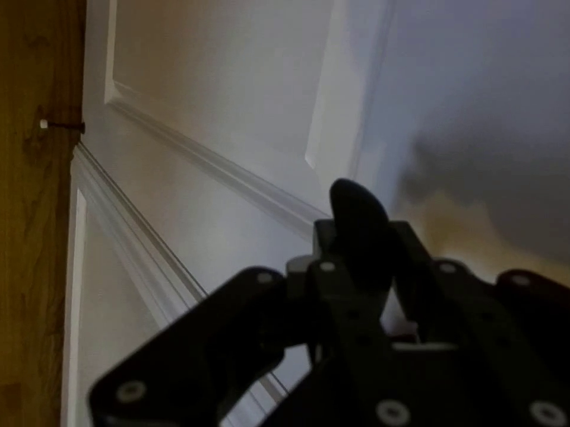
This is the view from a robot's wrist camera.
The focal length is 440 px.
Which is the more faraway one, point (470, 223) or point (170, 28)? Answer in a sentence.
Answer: Point (170, 28) lies farther out.
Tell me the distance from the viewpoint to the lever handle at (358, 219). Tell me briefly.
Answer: 16.1 cm or so.
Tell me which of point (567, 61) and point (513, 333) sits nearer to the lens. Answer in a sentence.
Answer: That would be point (513, 333).
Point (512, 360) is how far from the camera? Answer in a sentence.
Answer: It's about 8.1 cm away.
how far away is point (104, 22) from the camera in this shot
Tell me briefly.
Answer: Roughly 83.1 cm.
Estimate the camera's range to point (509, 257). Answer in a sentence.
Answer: I'd estimate 16.8 cm.
